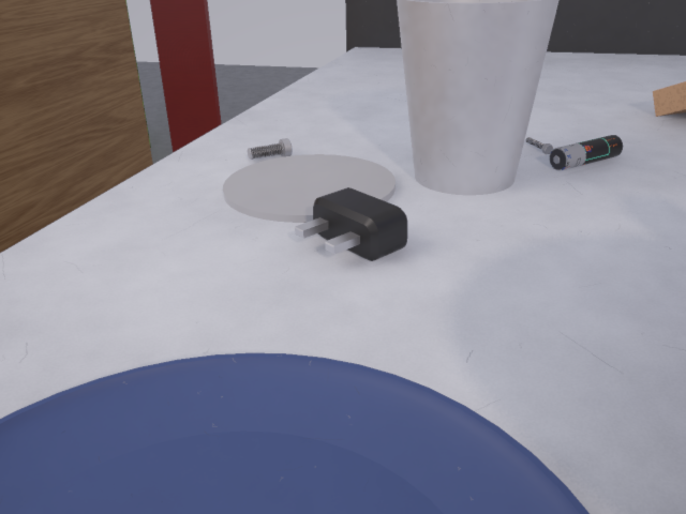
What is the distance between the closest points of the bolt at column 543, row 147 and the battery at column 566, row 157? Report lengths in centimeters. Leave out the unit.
1.8
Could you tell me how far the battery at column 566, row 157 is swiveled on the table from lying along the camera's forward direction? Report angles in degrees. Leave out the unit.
61
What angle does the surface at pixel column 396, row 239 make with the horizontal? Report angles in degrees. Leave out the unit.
89
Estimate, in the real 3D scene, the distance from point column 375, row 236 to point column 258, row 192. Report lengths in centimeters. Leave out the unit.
10.4
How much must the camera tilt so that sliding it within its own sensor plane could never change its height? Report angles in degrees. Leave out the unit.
63
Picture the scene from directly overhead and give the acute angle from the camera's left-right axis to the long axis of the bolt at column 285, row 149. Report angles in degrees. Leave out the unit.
26
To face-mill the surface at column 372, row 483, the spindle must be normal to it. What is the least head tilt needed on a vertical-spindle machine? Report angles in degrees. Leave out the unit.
0
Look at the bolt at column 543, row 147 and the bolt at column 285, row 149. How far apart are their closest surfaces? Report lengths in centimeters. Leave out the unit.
16.0
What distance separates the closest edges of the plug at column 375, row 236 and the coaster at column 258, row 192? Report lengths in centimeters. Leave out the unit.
0.6
